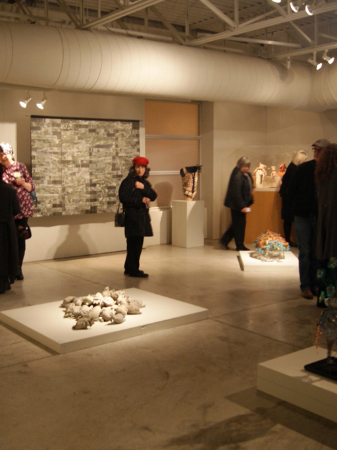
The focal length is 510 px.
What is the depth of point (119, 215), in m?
7.050
